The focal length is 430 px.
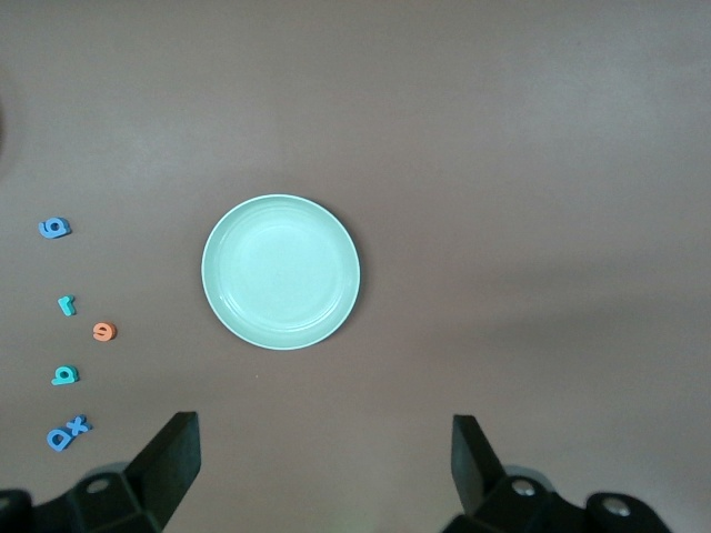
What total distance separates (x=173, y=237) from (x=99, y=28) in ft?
0.861

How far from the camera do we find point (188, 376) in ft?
1.941

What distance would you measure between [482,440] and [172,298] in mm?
528

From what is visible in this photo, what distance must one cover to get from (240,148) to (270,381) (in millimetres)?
312

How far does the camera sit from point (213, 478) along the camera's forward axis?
2.031ft

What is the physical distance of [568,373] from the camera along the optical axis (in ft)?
1.923

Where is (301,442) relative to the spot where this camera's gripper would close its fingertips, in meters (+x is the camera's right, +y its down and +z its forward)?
(-0.070, 0.188, 0.444)

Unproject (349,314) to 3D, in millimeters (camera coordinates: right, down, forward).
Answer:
(-12, 62, 573)

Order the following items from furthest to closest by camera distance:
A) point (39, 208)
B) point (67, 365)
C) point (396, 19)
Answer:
point (67, 365), point (39, 208), point (396, 19)

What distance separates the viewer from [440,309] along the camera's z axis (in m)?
0.571

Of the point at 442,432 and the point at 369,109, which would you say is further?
the point at 442,432

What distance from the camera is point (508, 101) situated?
52.4 centimetres

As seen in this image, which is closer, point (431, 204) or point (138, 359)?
point (431, 204)

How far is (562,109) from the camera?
526mm

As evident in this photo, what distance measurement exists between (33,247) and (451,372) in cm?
58.0

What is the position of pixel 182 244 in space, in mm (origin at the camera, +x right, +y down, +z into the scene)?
(-229, -31, 559)

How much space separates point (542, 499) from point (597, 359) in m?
0.563

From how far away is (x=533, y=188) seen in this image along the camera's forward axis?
0.543 meters

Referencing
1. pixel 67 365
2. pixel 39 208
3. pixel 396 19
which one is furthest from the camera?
pixel 67 365

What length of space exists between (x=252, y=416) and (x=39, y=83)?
506 mm

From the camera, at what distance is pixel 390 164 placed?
0.539m

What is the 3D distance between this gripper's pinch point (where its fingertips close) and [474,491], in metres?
0.062

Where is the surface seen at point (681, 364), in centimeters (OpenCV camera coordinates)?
(44.3, 13.2, 58.3)

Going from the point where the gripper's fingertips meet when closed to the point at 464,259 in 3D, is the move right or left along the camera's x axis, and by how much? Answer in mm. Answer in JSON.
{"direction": "right", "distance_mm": 149}

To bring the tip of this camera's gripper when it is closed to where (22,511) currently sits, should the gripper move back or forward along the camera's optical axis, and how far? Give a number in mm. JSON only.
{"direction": "back", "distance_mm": 66}

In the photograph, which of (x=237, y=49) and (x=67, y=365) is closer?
(x=237, y=49)

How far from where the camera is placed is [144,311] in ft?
1.887
